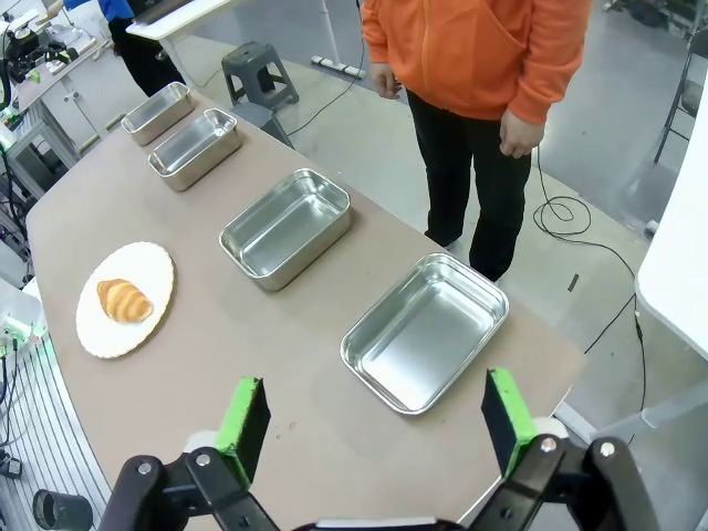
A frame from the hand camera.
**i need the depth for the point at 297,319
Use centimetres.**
Roughly 54 centimetres from the viewpoint.

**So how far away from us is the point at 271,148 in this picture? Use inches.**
Around 29 inches.

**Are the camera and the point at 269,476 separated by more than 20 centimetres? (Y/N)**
Y

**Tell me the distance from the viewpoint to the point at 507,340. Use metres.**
The point at 507,340 sits about 0.47 metres away.

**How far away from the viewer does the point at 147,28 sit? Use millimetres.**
Close to 1469 millimetres.

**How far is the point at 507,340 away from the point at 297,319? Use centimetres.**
28 centimetres

